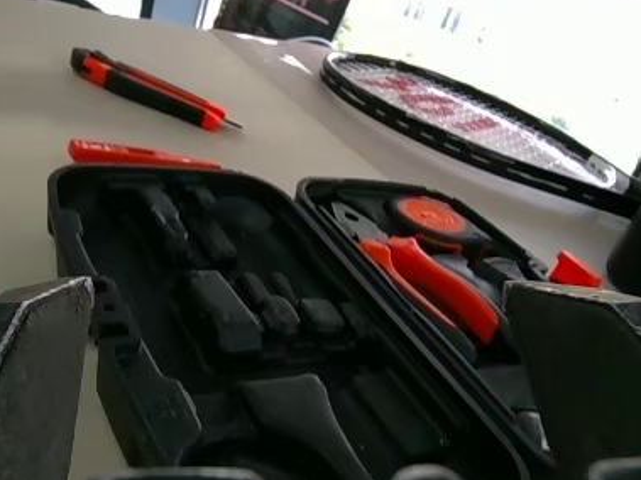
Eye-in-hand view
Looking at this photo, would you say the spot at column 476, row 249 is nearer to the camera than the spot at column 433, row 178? Yep
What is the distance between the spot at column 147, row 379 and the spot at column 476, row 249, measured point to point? 0.235m
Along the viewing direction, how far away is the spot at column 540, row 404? 0.094m
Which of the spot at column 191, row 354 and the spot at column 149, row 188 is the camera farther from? The spot at column 149, row 188
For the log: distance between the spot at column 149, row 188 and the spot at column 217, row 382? 0.135m
